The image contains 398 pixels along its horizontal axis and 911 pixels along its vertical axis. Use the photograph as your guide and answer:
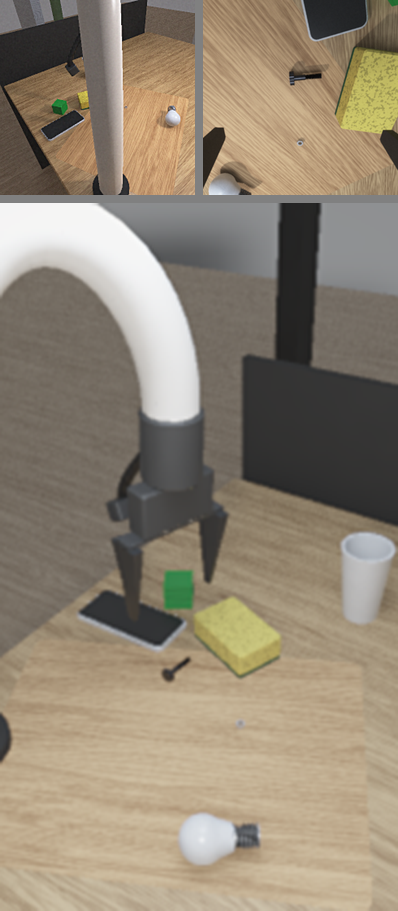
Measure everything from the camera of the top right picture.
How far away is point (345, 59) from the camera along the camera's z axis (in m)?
0.209

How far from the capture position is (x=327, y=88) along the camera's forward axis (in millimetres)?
225

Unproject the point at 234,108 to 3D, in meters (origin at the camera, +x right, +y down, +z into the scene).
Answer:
(-0.105, 0.017, 0.234)

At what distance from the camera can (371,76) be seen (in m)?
0.178

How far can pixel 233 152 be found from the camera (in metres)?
0.270

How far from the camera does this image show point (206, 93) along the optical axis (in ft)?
0.733

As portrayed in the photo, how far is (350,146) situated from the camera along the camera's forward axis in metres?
0.268

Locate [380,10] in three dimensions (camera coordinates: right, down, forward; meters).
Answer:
(0.094, -0.103, 0.187)

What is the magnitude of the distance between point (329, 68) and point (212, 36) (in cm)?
16.0

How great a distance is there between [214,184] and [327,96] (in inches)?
9.69

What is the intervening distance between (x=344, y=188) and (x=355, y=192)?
26 mm

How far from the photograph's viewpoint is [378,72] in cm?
17.7

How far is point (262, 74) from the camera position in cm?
21.4

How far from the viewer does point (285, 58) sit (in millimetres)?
205

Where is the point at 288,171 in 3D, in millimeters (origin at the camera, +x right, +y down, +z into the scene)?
(-24, 141, 290)
